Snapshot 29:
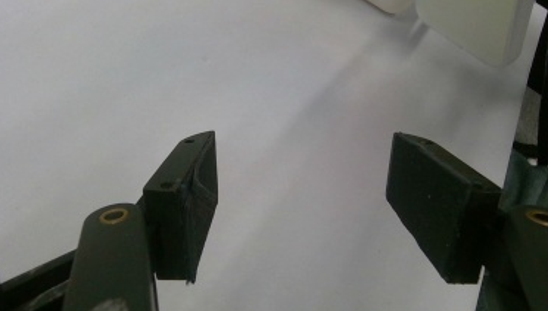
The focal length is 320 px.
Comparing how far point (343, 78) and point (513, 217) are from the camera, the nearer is point (513, 217).
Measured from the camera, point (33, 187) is 7 in away.
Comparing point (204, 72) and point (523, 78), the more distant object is point (523, 78).
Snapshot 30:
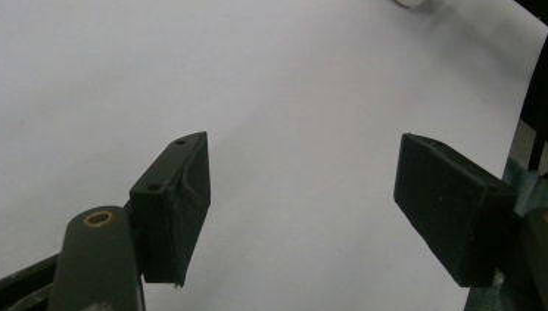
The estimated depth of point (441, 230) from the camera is 3 in.
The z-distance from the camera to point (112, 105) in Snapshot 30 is 7 in.
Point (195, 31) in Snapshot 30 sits 9 in from the camera.
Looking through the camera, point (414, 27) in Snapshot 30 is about 13 in away.
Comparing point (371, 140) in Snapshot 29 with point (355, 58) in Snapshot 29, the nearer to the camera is point (371, 140) in Snapshot 29.
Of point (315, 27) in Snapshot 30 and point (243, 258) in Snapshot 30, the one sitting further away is point (315, 27) in Snapshot 30.
